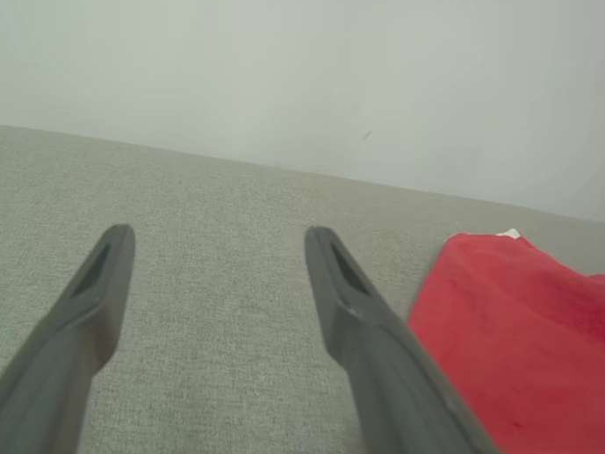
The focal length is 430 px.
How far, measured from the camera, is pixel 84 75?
544mm

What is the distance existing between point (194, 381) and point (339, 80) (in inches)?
20.49

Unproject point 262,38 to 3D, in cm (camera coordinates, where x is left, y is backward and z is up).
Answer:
(5.4, -57.7, 25.7)

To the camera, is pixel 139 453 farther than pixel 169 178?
No

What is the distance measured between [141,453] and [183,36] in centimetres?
52.7

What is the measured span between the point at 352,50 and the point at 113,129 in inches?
14.12

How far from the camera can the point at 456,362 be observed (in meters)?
0.257

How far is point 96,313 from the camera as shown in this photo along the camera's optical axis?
0.245 feet

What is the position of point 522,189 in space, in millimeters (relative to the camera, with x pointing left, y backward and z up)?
(-354, -789, 63)

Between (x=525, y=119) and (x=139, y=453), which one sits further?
(x=525, y=119)

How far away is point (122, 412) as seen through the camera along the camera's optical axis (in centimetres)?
18.6

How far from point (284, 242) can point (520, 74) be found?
53.2 cm

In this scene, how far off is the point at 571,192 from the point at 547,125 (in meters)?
0.145

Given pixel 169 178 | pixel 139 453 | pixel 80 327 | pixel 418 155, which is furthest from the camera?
pixel 418 155

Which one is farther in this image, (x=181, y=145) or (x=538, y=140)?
(x=538, y=140)

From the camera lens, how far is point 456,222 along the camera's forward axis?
0.459 meters

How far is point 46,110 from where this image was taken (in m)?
0.553

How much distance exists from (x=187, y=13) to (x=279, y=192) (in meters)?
0.309

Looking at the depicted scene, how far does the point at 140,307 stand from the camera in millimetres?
236

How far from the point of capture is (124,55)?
545 mm

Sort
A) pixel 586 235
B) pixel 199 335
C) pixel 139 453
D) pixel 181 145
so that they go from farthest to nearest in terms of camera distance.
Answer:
pixel 181 145, pixel 586 235, pixel 199 335, pixel 139 453

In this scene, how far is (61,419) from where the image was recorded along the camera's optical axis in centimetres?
6.0

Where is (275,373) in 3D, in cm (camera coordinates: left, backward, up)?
(1.5, -22.9, -7.8)
